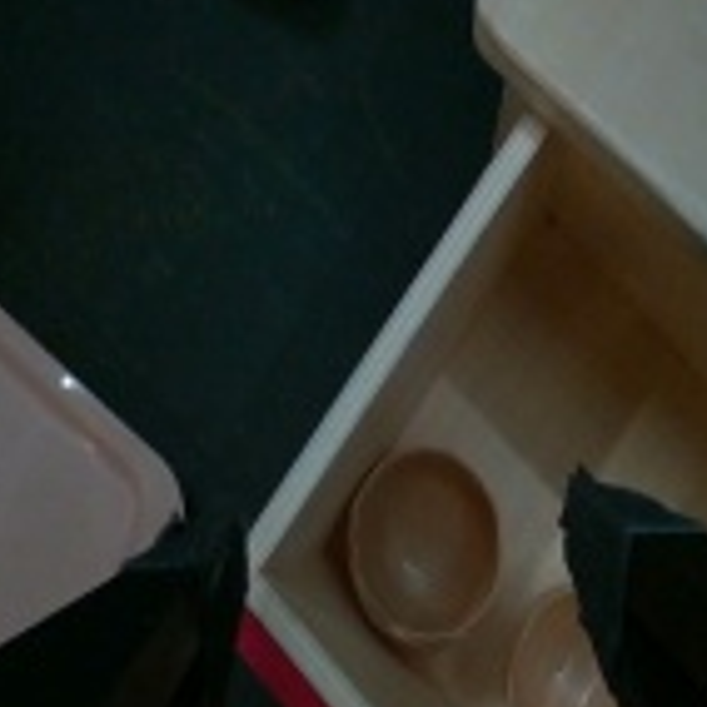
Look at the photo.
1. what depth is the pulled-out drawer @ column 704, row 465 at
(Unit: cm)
about 23.1 cm
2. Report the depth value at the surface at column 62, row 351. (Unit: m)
about 0.261 m
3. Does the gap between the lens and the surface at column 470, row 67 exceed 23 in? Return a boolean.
false
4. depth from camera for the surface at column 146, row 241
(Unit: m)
about 0.265 m
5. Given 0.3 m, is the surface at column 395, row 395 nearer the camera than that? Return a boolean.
true
